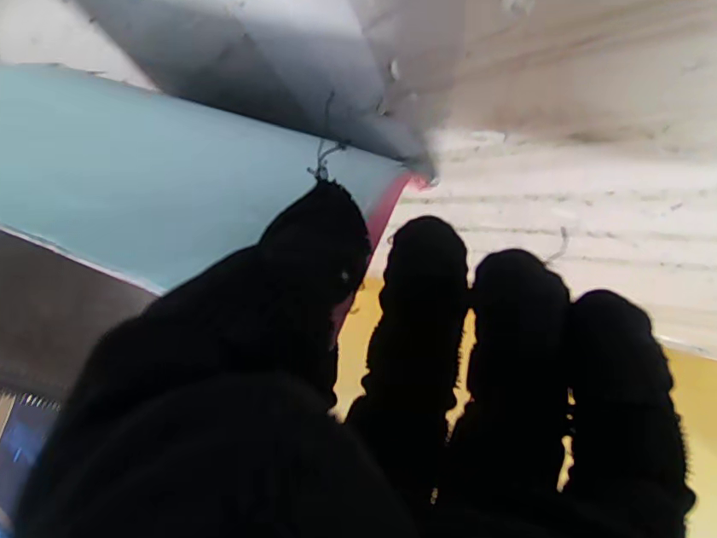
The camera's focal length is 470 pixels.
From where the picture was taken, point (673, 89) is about twelve centimetres away.
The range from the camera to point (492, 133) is seventeen centimetres.
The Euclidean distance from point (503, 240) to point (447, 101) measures fourteen centimetres.
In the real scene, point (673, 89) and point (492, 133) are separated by six centimetres, point to point.
